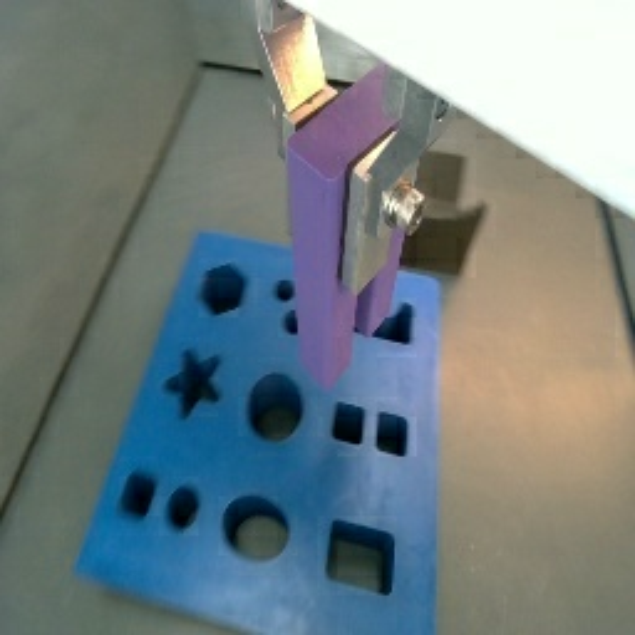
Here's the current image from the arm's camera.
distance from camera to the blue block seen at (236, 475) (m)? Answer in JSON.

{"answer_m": 0.274}

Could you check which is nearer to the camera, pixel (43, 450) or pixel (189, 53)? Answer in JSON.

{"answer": "pixel (43, 450)"}

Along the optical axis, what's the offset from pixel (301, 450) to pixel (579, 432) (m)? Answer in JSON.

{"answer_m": 0.057}

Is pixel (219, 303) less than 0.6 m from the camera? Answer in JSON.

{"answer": true}

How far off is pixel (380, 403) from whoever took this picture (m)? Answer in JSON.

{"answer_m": 0.298}

